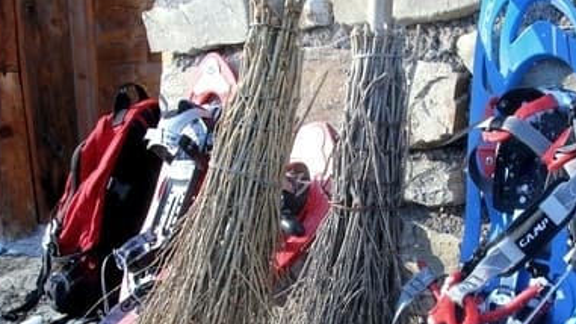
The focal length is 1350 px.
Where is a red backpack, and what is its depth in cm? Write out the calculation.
Pixel: (97, 208)
Endpoints: (58, 311), (142, 90)
Size in pixels = √((142 − 58)² + (311 − 90)²) = 236 px
True size ≈ 39.6 cm
Distance from the camera = focal length × true size / size in pixels = 1350 × 39.6 / 236 = 226.5 cm
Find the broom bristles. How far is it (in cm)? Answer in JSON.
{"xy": [186, 321], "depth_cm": 166.4}
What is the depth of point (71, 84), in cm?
310.6
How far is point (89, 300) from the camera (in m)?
2.253
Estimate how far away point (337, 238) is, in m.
1.669
